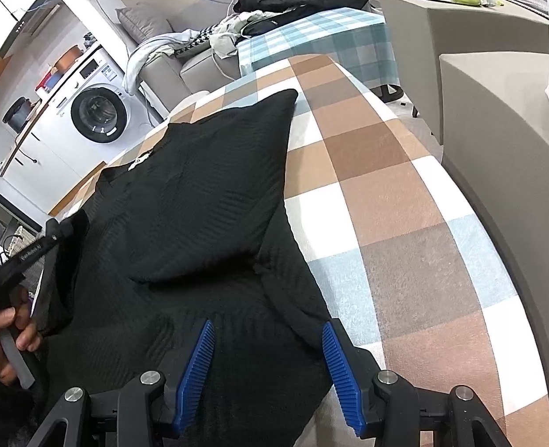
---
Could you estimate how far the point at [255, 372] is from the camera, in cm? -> 14.2
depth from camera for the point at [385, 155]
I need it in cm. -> 22.8
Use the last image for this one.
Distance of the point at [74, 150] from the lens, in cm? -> 180.7
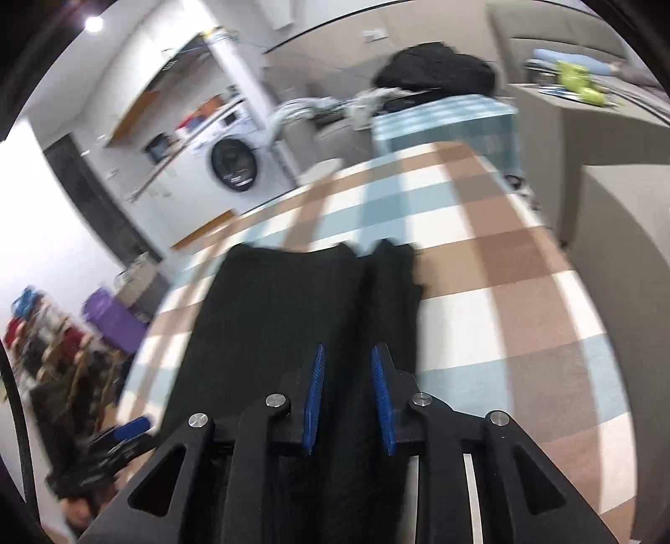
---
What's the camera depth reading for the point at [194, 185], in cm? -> 195.0
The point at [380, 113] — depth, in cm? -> 123.6
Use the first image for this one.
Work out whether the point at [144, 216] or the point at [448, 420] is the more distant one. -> point at [144, 216]
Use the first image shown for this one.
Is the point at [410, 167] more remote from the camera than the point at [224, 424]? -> yes
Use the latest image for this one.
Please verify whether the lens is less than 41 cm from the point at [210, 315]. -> yes
